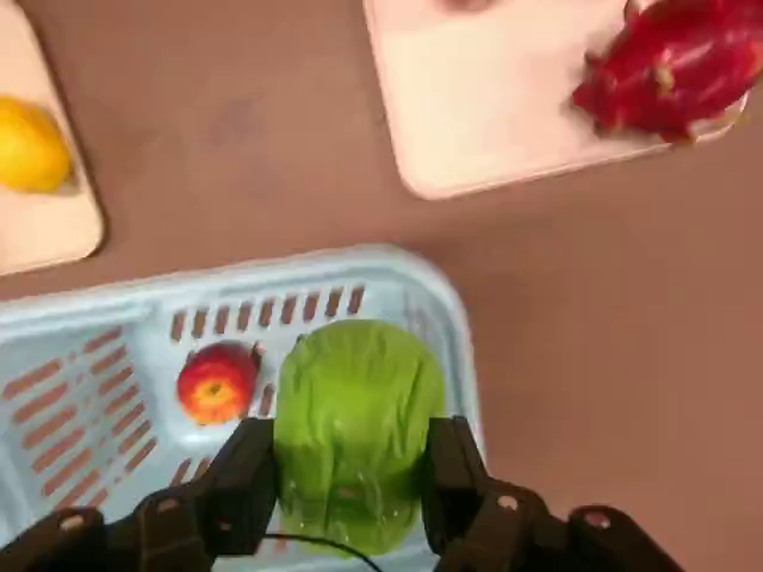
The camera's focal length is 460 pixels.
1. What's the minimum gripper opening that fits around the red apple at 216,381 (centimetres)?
6.5 centimetres
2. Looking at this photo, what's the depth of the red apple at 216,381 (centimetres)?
39.6 centimetres
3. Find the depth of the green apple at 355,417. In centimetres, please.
12.3 centimetres
